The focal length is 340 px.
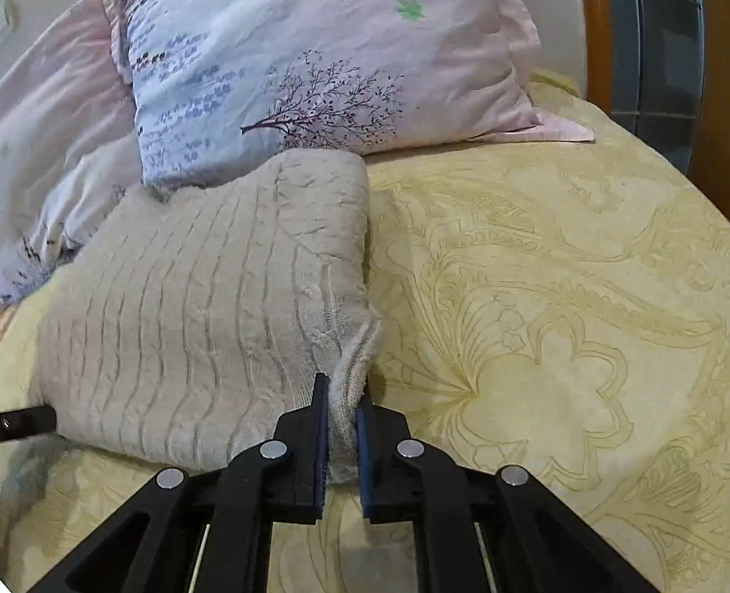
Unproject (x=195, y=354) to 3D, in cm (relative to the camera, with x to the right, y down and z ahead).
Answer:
(-7.4, 2.5, 13.3)

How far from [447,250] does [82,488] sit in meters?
0.269

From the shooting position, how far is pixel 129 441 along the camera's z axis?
0.120 m

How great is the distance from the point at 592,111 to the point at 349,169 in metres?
0.345

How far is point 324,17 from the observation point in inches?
7.89

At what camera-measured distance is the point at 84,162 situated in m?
0.275

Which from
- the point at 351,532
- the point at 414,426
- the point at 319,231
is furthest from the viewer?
the point at 319,231

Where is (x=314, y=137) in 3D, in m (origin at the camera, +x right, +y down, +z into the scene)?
(-0.041, -0.135, 0.260)

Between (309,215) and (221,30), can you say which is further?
(221,30)

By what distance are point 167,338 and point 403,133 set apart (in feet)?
0.778

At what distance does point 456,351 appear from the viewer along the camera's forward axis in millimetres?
150

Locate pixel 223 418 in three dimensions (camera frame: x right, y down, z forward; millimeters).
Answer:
(-58, 51, 125)

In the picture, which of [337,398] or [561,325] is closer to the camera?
[337,398]

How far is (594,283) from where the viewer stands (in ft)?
0.514

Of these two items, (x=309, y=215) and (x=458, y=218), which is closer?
(x=309, y=215)

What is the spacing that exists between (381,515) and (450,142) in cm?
29.0

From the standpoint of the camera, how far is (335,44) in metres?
0.212

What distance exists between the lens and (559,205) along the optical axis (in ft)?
0.666

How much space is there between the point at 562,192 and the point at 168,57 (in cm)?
37.2

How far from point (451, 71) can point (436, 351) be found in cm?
22.6

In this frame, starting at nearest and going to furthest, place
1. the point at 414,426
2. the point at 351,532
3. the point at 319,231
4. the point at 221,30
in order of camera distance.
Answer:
1. the point at 351,532
2. the point at 414,426
3. the point at 319,231
4. the point at 221,30

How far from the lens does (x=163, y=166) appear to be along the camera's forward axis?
0.271 meters

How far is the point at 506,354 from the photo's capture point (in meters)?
0.142
